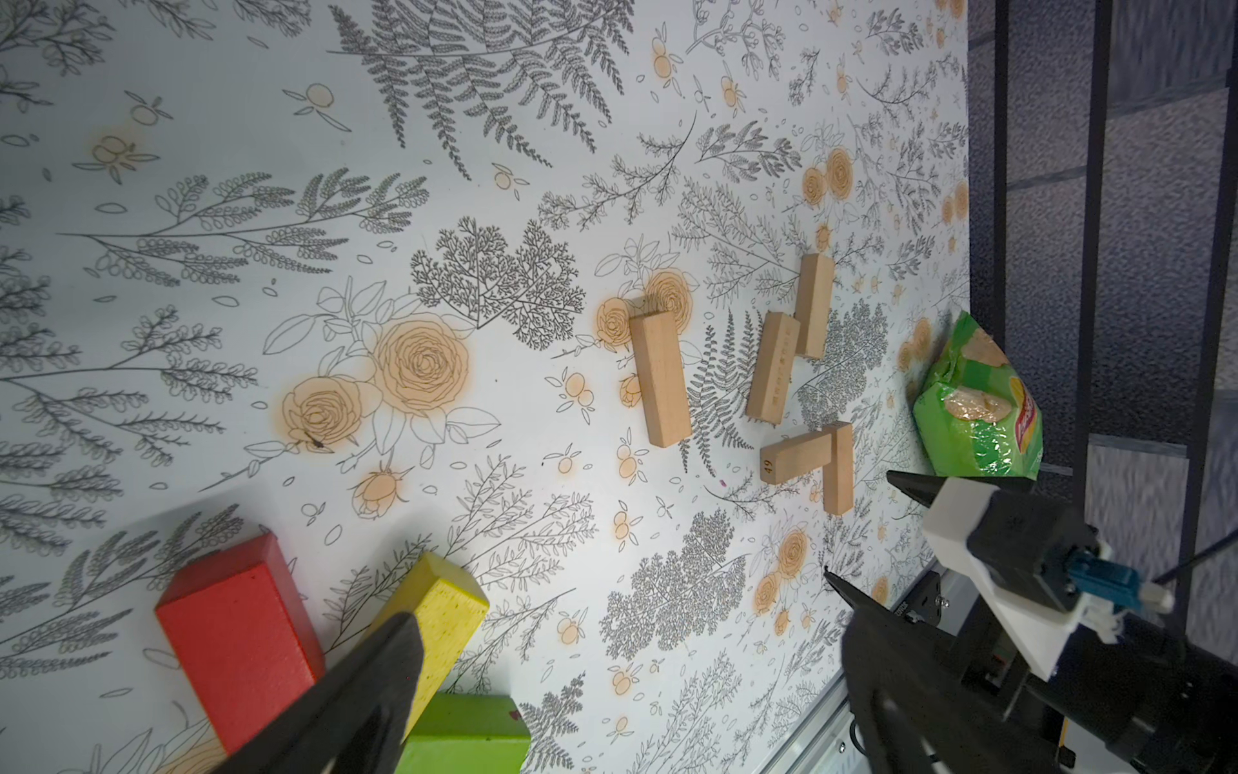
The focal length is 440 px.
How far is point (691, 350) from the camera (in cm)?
28.8
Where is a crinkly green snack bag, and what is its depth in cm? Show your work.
Location: (972, 402)
Edge pixels: (921, 392), (1030, 396)
Apparent span = sqrt((1030 - 921)^2 + (396 - 392)^2) = 109 px
True span ≈ 11.2 cm
Depth = focal length * true span / apparent span = 440 * 11.2 / 109 = 45.2 cm
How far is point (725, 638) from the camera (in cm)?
33.1
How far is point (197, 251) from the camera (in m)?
0.152
